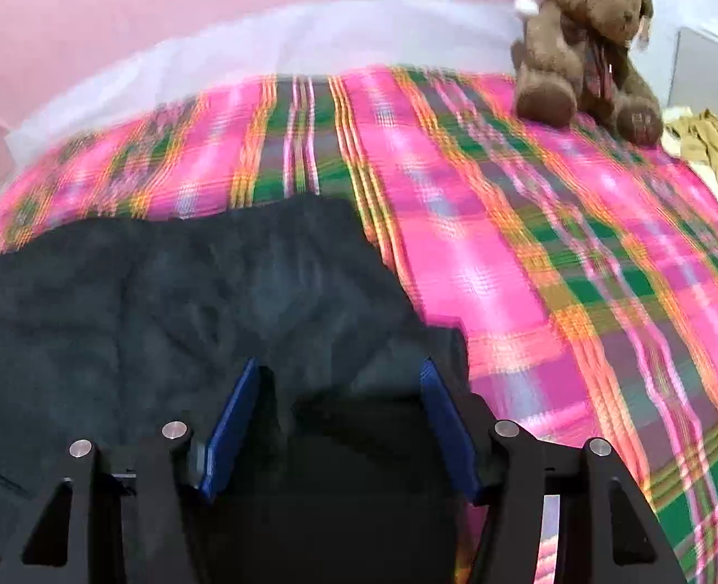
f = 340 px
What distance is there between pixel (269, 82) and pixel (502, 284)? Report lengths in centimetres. It comes to 61.5 centimetres.
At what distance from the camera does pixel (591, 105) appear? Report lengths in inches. About 18.6 inches.
